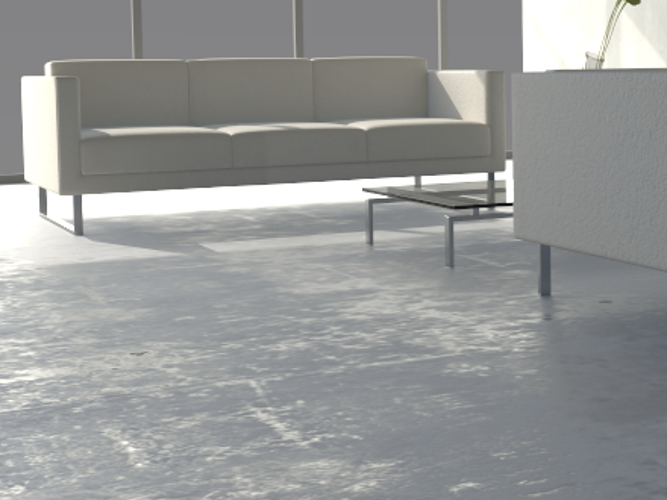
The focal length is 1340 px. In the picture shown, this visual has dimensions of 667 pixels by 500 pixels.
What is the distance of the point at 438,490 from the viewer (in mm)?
1970

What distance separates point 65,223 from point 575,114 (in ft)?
9.08

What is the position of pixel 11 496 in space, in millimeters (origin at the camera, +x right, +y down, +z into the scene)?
(-461, 353, 2036)

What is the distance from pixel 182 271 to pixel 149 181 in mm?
1127

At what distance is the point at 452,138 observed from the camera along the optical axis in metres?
5.63

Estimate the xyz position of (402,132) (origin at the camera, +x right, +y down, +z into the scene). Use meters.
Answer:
(0.28, -0.49, 5.55)

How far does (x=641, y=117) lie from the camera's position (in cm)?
292

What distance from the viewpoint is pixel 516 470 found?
2.05 metres

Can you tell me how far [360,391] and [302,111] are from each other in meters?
3.57

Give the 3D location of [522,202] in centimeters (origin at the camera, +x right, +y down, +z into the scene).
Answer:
(49, -12, 346)

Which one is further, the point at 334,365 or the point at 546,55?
the point at 546,55

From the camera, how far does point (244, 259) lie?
14.4 feet

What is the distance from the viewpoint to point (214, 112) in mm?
5882

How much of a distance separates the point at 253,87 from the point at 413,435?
383cm

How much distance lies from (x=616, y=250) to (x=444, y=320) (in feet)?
1.50

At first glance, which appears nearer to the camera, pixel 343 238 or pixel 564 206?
pixel 564 206

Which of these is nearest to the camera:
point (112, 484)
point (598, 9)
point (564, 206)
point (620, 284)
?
point (112, 484)

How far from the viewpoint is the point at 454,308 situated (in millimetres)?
3407

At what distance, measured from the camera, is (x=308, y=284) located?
386cm

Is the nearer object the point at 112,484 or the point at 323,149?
the point at 112,484

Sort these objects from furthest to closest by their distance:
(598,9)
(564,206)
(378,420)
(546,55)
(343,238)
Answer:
(546,55) → (598,9) → (343,238) → (564,206) → (378,420)

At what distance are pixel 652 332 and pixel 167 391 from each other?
1110 millimetres

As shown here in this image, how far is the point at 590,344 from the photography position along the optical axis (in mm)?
2918
